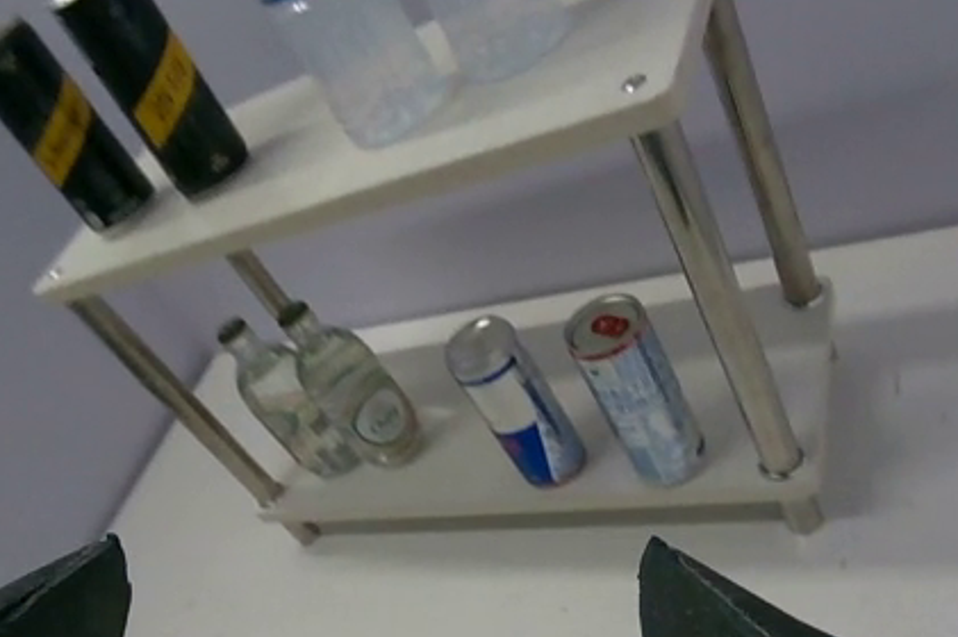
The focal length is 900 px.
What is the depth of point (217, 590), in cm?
90.4
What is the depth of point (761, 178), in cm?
58.9
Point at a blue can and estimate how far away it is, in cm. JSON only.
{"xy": [490, 365], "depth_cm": 59.4}
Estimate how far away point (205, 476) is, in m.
1.06
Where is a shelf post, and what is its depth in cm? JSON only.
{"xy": [126, 344], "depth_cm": 71.3}
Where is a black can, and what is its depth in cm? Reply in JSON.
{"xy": [10, 69], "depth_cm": 57.1}
